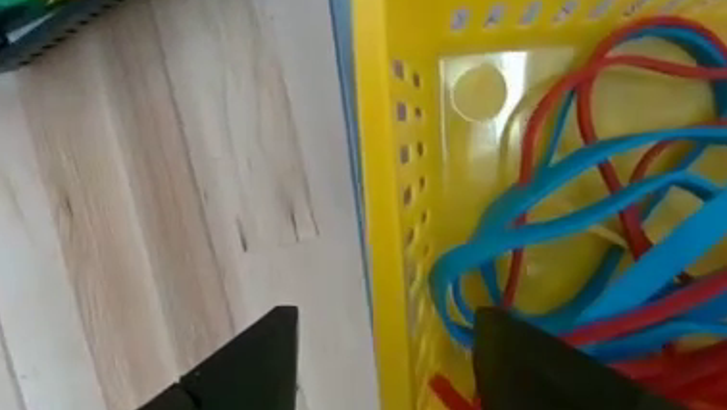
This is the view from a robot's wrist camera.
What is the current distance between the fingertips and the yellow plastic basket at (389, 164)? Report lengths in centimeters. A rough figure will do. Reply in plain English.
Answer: The Euclidean distance from the gripper fingertips to the yellow plastic basket at (389, 164) is 3 cm.
